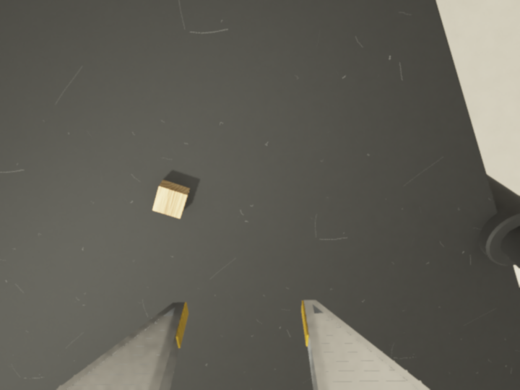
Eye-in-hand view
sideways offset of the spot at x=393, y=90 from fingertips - Right by 155 millimetres.
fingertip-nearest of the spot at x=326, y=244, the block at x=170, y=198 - The block at x=170, y=198.
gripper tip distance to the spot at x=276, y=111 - 276 millimetres.
